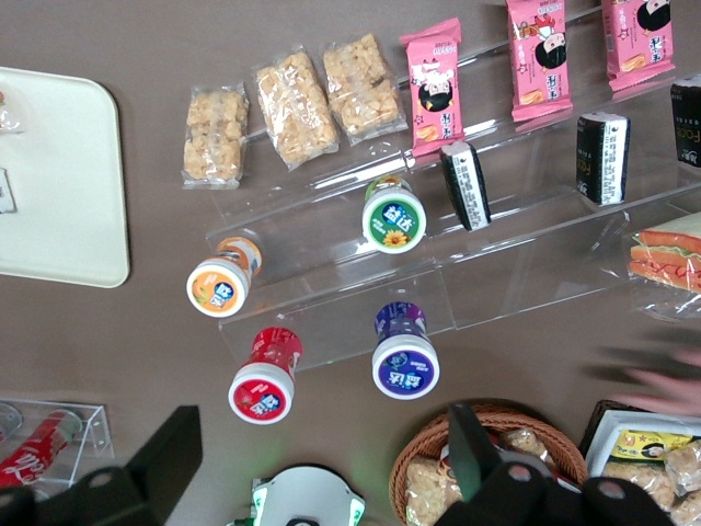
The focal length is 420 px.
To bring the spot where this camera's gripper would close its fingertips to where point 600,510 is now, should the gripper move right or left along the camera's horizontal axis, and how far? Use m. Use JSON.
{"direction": "right", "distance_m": 0.059}

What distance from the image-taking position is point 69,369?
0.64 m

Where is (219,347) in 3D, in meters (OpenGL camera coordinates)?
(-0.198, -0.123, -0.616)

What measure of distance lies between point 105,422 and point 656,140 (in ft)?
2.85

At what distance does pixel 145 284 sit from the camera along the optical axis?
0.58 metres

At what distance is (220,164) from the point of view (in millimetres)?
461

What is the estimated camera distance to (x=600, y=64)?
0.46 m

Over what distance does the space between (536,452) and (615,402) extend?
0.14 metres

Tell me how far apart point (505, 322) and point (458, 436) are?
0.50m

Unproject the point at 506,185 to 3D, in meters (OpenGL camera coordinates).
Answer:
(0.185, 0.095, -0.514)

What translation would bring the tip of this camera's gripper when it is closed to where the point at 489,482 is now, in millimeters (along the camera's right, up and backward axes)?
(39, 5, 62)

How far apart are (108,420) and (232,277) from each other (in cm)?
47.0

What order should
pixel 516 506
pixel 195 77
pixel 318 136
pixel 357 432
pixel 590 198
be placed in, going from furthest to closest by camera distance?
pixel 357 432 > pixel 195 77 > pixel 318 136 > pixel 590 198 > pixel 516 506

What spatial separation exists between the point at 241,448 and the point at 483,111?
618 millimetres

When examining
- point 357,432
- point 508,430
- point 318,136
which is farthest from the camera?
point 357,432

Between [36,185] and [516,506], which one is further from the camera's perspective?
[36,185]

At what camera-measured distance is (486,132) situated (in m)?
0.49

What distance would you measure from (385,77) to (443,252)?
225 mm

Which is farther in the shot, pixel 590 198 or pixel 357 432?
pixel 357 432

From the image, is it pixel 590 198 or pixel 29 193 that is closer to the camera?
pixel 590 198

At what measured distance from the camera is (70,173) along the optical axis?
53.0 cm

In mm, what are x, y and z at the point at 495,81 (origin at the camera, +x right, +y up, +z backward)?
(157, 204, -471)

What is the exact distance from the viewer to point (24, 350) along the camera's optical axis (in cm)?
63.4

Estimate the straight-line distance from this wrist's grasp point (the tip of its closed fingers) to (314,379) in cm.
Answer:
49.3

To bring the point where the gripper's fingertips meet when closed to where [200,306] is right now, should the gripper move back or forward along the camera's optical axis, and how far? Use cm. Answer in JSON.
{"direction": "forward", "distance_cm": 24.7}

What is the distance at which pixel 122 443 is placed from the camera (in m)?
0.69

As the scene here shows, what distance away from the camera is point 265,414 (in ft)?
1.21
